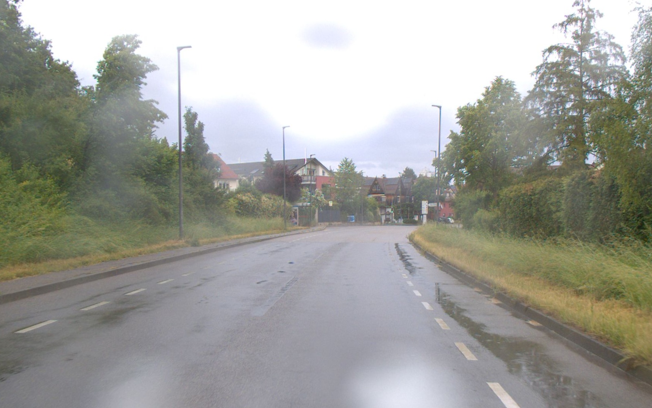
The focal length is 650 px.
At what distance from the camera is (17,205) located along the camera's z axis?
776 inches

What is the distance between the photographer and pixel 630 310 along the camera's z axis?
8.43 meters

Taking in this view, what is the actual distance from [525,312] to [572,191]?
1408 centimetres

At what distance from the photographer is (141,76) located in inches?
1051

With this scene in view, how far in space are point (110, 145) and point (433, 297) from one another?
18.1 metres

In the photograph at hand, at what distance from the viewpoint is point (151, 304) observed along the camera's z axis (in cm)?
1124

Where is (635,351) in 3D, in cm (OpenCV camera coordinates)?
(310, 140, 639)

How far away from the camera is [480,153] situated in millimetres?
49560

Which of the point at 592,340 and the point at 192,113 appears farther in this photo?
the point at 192,113

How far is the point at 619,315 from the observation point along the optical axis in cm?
798

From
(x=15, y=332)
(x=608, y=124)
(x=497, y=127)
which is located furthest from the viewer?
(x=497, y=127)

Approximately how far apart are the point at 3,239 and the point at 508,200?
2489cm

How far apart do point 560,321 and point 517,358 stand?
81.5 inches

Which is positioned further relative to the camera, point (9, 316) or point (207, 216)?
point (207, 216)

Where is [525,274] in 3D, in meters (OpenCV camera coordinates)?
(4.29, 1.45, 13.82)

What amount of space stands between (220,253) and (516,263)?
13608 mm

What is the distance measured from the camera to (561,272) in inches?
468

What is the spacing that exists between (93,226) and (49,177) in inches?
115

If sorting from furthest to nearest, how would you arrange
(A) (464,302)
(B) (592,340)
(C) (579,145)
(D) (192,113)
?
(D) (192,113), (C) (579,145), (A) (464,302), (B) (592,340)

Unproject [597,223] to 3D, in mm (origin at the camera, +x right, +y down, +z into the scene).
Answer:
(8816, 606, 20785)

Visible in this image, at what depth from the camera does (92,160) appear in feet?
88.8

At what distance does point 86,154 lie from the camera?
87.8 feet

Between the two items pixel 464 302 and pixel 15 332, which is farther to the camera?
pixel 464 302
